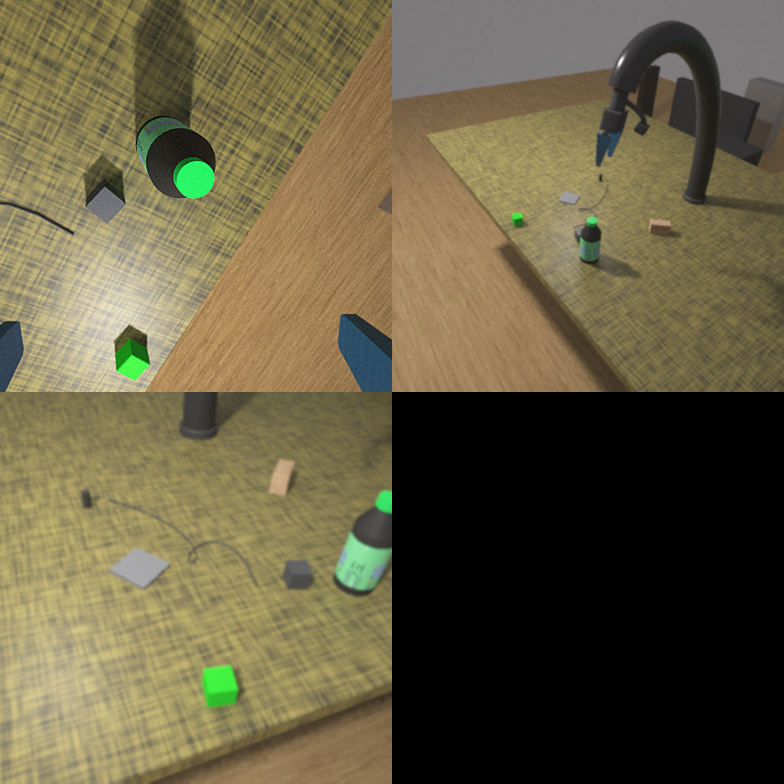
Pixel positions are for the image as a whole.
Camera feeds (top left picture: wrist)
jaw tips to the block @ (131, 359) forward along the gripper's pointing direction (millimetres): 301
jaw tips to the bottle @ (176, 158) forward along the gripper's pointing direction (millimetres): 193
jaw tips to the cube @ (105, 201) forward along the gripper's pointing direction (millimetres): 280
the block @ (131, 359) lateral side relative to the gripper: left
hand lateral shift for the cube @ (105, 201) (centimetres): left by 7.6
